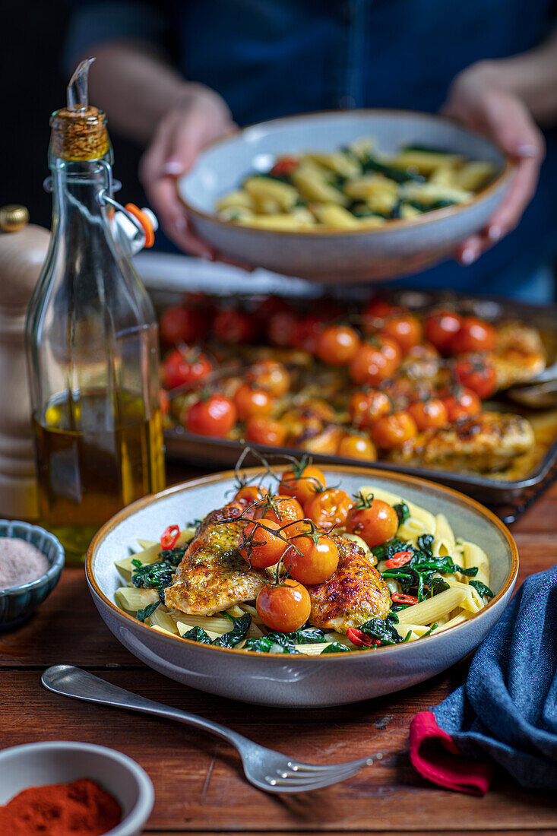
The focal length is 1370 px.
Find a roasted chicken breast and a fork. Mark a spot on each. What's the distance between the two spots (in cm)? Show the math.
Roasted chicken breast: at (469, 444), depth ≈ 95.2 cm
Fork: at (249, 752), depth ≈ 68.4 cm
Offset across the image ≈ 20.9 cm
Depth offset = 95.2 − 68.4 = 26.8 cm
Distance = √(offset across the image² + depth offset²) = √(20.9² + 26.8²) = 34.0 cm
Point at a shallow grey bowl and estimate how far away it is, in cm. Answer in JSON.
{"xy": [297, 669], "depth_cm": 67.0}
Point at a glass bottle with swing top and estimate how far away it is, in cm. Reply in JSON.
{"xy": [93, 340], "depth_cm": 83.9}
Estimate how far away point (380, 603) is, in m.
0.72
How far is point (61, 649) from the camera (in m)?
0.79
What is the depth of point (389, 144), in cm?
128.7
